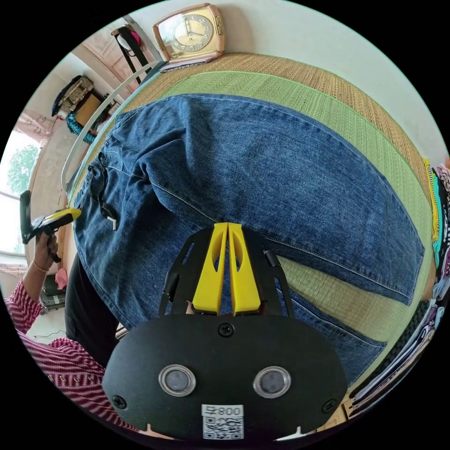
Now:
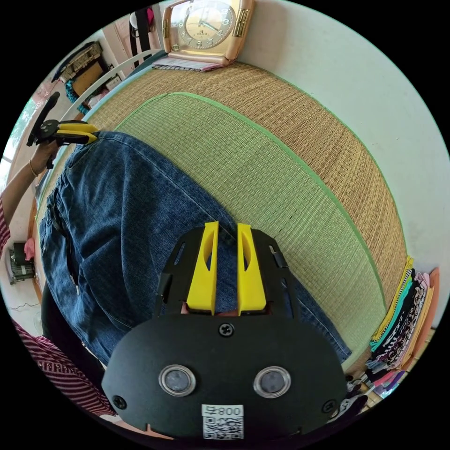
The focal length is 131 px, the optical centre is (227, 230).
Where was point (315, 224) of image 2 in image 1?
[323, 104]
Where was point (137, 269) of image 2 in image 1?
[201, 145]
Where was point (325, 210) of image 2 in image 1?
[325, 99]
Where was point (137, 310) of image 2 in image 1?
[200, 186]
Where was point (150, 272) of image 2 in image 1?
[214, 144]
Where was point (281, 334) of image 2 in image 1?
on the gripper
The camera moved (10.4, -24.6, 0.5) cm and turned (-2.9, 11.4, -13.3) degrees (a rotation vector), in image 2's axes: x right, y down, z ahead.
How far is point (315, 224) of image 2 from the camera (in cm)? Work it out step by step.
In image 1: (323, 104)
Lens distortion: too large to triangulate
Depth by eye ≈ 20.3 cm
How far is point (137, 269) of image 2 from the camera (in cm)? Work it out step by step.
In image 1: (201, 145)
Lens distortion: too large to triangulate
Depth by eye ≈ 18.9 cm
